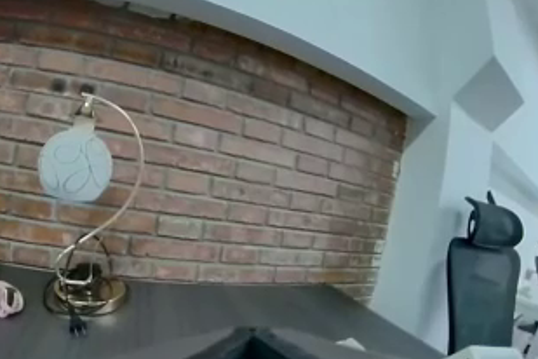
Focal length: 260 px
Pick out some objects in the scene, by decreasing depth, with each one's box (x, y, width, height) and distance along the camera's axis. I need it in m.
black office chair: [447, 193, 77, 161], 0.702 m
table lamp: [38, 85, 107, 250], 0.376 m

